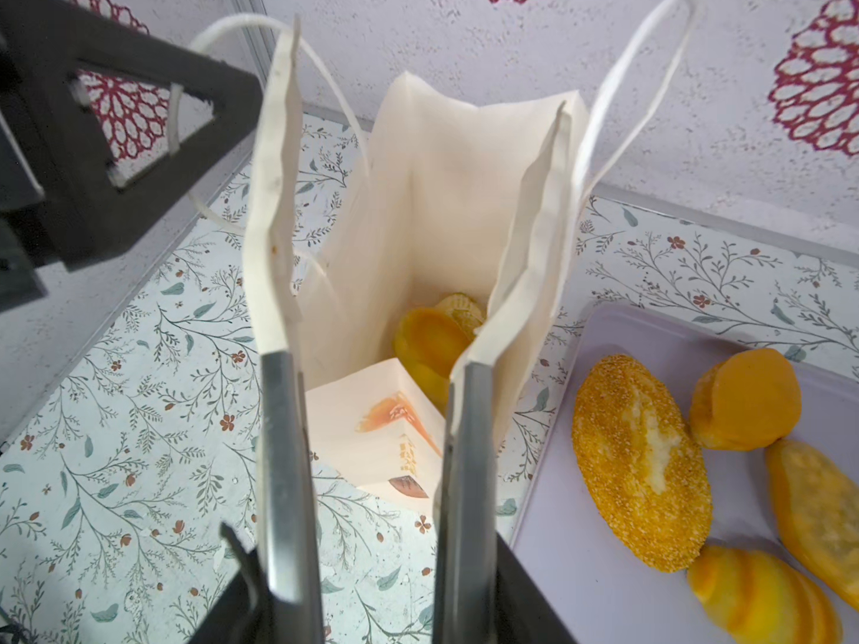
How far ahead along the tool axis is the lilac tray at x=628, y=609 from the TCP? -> around 128 millimetres
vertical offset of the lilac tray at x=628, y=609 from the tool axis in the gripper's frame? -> down: 253 millimetres
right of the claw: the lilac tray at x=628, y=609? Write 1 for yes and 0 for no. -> 1
